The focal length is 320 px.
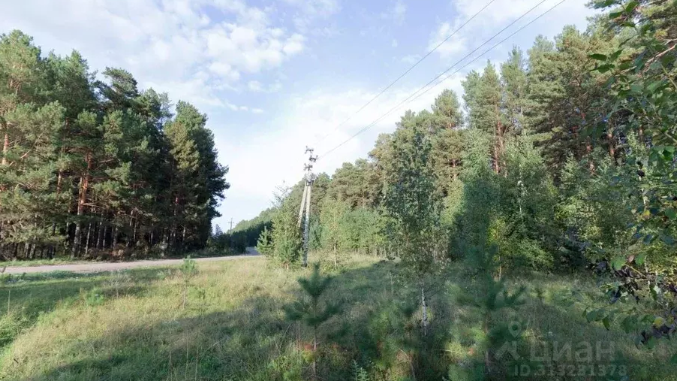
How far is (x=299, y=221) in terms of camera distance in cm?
1606

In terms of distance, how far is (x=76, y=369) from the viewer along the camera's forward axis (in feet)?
14.4

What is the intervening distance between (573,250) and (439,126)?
16.1 m

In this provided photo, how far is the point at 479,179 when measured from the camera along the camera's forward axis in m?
14.4

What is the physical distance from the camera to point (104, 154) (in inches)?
800

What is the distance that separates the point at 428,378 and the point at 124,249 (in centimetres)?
2686

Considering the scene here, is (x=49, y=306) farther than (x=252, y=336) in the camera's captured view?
Yes

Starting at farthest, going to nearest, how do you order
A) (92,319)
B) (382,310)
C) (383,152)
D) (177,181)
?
(383,152)
(177,181)
(92,319)
(382,310)

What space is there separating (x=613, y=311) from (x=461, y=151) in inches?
1022

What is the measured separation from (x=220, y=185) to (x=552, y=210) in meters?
30.7

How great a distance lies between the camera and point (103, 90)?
24.5m

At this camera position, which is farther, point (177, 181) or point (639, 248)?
point (177, 181)

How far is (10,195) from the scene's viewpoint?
50.6ft

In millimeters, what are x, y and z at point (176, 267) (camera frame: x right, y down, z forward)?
(-7833, 3689, 14755)

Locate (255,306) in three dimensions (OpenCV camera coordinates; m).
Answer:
(-2.17, 3.00, 8.05)

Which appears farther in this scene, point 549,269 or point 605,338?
point 549,269

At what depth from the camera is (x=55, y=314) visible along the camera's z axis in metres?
6.29

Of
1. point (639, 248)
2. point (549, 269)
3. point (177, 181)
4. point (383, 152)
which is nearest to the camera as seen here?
point (639, 248)

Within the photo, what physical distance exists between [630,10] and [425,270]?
5329mm

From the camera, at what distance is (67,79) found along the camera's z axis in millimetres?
19346

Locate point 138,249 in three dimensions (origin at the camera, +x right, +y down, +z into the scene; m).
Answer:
(-16.83, 4.93, 25.64)

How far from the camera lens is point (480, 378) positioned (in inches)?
137

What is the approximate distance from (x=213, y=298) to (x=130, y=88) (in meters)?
27.1
